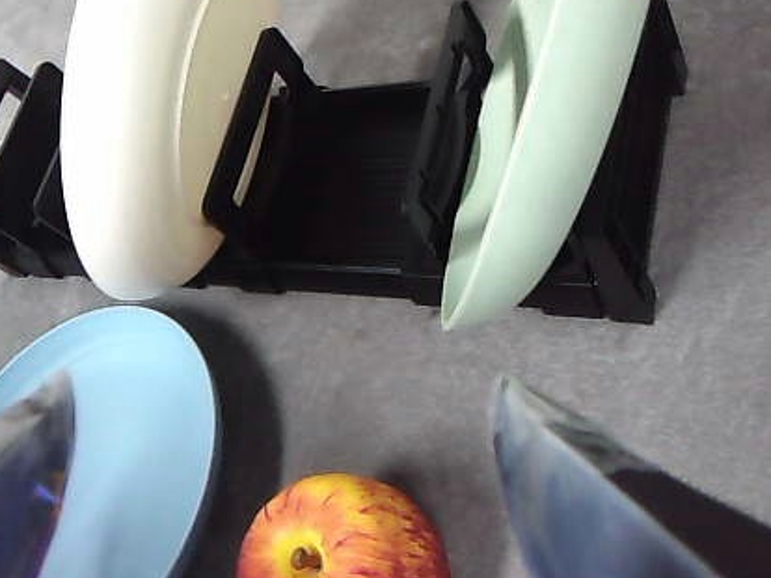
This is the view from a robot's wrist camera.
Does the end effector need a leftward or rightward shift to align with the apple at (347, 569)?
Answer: Right.
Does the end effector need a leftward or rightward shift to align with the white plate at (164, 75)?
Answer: Left.
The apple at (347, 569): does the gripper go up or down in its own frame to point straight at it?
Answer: Down.
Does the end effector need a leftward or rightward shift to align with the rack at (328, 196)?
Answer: Right.
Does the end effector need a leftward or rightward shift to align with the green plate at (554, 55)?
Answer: Right.
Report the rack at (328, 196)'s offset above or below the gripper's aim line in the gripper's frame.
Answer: 6.6 centimetres down.
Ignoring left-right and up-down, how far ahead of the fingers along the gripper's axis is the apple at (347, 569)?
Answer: 10.4 centimetres.
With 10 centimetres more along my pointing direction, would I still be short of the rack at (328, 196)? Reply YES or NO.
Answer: YES.
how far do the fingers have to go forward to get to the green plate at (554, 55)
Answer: 9.2 centimetres.
